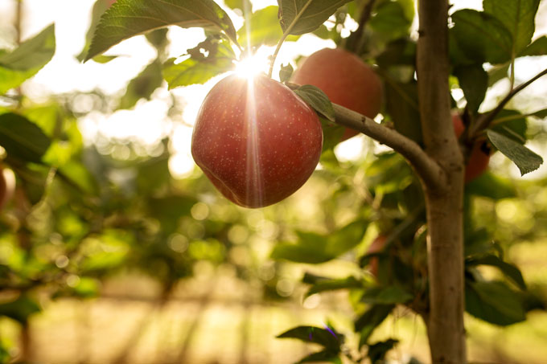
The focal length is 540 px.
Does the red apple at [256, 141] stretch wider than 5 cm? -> yes
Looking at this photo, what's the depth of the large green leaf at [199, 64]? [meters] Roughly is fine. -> 0.36 m
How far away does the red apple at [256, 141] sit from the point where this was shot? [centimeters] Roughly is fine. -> 30 cm
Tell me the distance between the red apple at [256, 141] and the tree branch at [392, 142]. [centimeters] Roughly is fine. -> 8 cm
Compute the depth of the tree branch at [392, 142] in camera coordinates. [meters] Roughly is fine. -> 0.30 m
